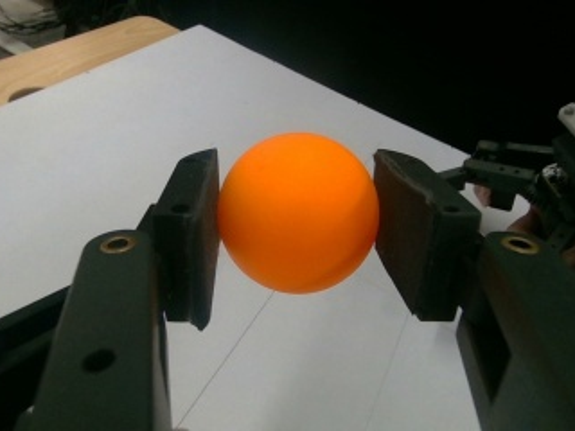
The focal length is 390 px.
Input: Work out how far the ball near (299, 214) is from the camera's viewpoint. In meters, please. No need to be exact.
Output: 0.09m.
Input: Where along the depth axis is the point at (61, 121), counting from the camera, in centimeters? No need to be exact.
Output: 35cm.
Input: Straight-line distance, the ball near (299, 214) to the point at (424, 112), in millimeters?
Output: 1091mm.
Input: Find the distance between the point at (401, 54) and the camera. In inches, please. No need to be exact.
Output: 41in.
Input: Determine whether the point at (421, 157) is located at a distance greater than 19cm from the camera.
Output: Yes.
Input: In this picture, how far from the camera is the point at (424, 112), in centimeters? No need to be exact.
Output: 108cm.
